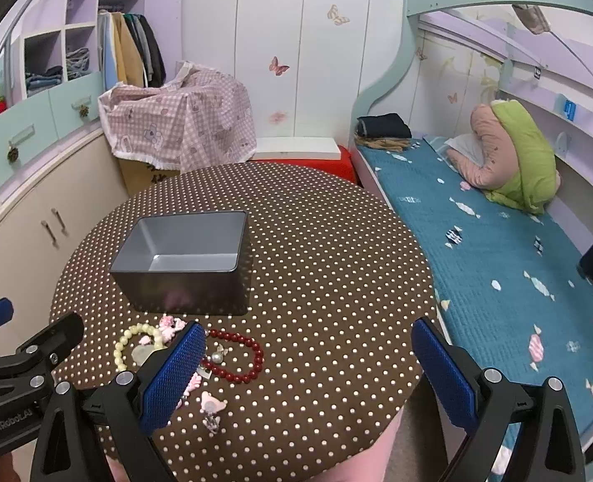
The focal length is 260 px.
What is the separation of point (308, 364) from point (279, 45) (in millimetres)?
1709

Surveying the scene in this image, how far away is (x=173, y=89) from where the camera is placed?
1.20m

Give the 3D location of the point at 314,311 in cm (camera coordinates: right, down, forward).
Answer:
(1.9, 7.5, 26.8)

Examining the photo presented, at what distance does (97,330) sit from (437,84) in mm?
2065

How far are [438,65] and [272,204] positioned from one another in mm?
1759

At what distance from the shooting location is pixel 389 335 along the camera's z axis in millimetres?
241

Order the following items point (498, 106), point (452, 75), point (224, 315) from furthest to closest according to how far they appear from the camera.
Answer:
point (452, 75), point (498, 106), point (224, 315)

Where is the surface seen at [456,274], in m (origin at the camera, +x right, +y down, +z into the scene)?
(0.503, 0.099, 0.690)

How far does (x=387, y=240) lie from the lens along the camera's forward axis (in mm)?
356

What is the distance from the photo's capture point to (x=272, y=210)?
410 mm

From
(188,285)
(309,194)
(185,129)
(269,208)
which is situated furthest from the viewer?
(185,129)

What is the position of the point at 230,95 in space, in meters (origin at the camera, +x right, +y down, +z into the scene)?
(-0.361, -0.785, 1.191)

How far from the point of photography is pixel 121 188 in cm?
105.2

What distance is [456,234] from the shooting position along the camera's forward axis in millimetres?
846

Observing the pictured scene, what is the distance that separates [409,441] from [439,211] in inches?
34.55

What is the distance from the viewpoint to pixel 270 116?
5.217ft

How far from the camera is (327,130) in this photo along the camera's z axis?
1.67 meters

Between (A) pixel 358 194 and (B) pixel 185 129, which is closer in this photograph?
(A) pixel 358 194

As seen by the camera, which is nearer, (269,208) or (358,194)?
(269,208)

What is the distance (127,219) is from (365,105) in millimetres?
1603

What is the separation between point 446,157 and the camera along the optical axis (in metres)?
1.41

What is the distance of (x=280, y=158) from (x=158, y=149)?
74.7 cm

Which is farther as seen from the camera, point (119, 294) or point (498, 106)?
point (498, 106)
